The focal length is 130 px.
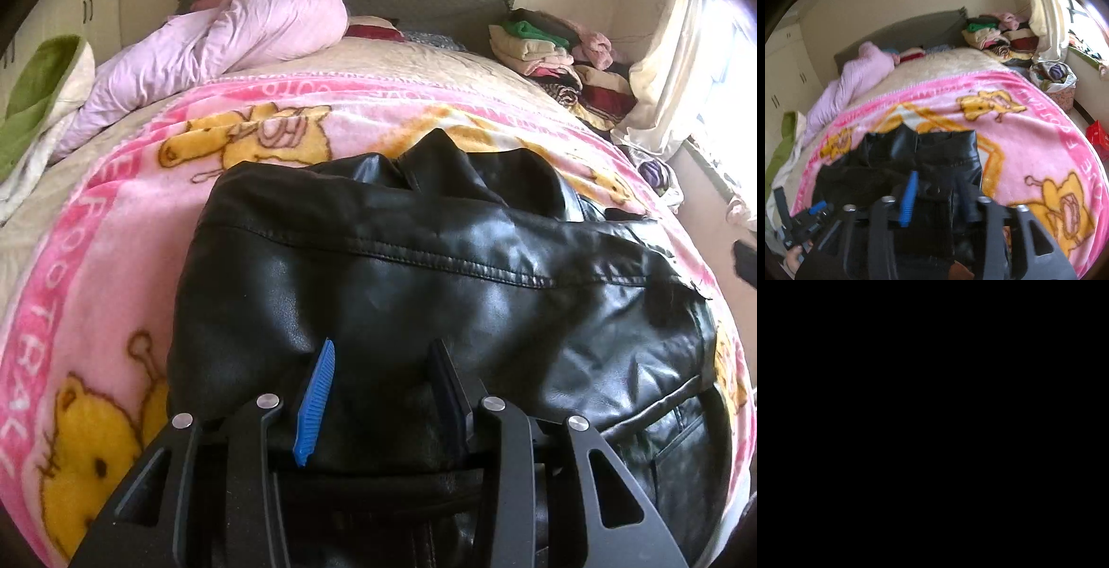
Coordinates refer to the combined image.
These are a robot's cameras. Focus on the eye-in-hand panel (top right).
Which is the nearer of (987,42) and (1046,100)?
(1046,100)

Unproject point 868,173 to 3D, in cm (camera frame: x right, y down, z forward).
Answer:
(-14.1, 6.6, 24.5)

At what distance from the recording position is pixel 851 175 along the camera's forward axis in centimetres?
24.4

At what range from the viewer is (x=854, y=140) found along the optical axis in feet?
1.354

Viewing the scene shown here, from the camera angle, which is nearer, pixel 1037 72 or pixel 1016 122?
pixel 1016 122

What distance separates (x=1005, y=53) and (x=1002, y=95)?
3.575 feet

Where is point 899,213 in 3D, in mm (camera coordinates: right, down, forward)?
(-22, 43, 69)

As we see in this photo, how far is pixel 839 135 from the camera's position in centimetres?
46.5

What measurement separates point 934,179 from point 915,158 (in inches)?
2.42

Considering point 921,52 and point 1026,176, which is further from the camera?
point 921,52

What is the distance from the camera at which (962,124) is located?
13.12 inches

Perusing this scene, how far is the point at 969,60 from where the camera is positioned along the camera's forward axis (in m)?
0.839

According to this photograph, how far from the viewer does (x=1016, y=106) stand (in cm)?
34.9

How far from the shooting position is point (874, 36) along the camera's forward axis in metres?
1.312

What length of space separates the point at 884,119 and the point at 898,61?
1181 mm

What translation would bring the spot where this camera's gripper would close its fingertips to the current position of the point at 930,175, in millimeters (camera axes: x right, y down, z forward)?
(-10, 16, 71)

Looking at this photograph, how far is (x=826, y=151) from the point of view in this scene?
0.404 meters

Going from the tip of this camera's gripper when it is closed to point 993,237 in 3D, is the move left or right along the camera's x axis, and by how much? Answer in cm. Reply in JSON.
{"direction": "right", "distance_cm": 2.6}

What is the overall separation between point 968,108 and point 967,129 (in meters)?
0.085

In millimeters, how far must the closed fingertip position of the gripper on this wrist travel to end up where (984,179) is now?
131

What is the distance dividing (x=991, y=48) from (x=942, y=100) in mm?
1205

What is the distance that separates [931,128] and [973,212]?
0.297 metres

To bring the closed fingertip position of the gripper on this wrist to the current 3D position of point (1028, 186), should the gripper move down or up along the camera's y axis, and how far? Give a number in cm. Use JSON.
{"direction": "down", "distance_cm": 4.3}

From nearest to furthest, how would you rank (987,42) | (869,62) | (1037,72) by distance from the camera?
(869,62) → (1037,72) → (987,42)

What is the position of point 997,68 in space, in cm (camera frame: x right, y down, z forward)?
(34.0, -40.1, 59.6)

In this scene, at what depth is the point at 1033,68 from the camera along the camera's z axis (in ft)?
3.127

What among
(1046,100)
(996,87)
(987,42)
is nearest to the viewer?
(1046,100)
